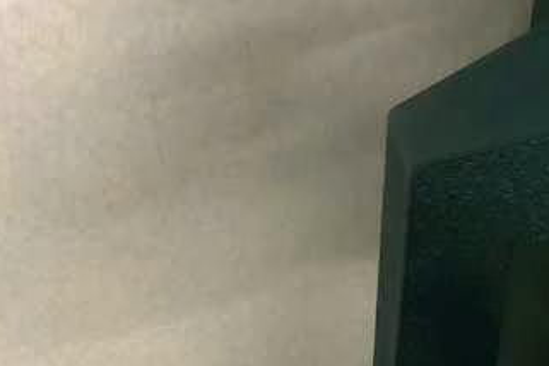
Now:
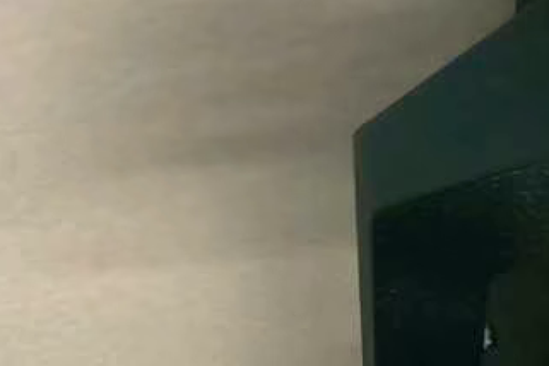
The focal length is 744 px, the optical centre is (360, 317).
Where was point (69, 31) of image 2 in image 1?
out of view
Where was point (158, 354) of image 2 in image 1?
out of view
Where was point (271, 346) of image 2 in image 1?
out of view
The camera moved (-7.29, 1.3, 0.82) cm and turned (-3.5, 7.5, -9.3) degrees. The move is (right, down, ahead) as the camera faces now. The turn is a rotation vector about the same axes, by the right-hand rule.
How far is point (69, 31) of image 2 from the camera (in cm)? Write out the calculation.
In image 1: out of view, so can't triangulate
Depth by eye ≈ 15.5 cm
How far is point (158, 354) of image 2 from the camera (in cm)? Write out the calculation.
In image 1: out of view, so can't triangulate
Depth by eye ≈ 21.7 cm
